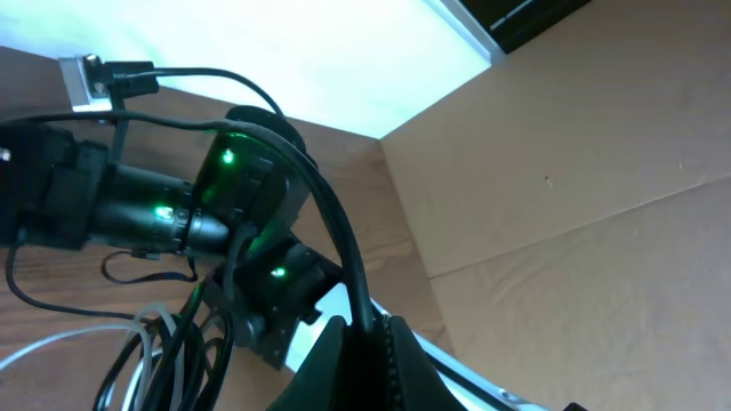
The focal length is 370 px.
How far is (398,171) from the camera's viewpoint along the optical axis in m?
1.019

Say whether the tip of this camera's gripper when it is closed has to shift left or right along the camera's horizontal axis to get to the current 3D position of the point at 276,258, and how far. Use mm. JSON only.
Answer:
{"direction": "left", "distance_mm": 61}

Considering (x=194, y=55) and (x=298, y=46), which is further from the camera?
(x=298, y=46)

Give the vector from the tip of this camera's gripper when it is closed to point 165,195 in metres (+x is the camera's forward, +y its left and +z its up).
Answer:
(0.138, 0.127, 0.040)

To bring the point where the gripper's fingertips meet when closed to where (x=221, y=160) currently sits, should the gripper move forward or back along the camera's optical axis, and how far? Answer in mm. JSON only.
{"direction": "forward", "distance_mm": 121}

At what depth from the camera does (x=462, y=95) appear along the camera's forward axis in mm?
907

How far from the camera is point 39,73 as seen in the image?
442 millimetres

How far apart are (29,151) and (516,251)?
0.833m

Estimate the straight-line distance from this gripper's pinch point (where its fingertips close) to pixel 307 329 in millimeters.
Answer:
145

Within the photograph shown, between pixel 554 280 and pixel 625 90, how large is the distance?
1.315 feet

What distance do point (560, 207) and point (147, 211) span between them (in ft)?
2.533

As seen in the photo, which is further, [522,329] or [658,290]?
[522,329]

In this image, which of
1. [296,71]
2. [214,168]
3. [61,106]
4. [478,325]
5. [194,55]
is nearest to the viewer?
[214,168]

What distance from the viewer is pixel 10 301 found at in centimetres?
34.7

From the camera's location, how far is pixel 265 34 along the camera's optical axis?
0.547 meters

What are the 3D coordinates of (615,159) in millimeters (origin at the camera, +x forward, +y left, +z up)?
(718, -482, 91)

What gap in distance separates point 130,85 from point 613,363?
0.894 metres

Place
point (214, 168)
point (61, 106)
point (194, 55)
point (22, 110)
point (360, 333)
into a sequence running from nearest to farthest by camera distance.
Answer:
point (360, 333)
point (214, 168)
point (22, 110)
point (61, 106)
point (194, 55)

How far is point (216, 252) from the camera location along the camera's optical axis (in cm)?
24.9

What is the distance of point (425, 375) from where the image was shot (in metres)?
0.065

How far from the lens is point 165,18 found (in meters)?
0.464

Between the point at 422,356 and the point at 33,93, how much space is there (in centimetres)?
56.1

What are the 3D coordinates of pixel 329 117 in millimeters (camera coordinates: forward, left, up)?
(842, 88, 202)

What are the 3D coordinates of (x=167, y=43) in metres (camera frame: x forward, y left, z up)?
(0.500, 0.273, 0.221)

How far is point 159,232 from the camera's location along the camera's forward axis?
0.760 ft

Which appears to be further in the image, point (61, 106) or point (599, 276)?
point (599, 276)

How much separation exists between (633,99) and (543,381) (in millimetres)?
609
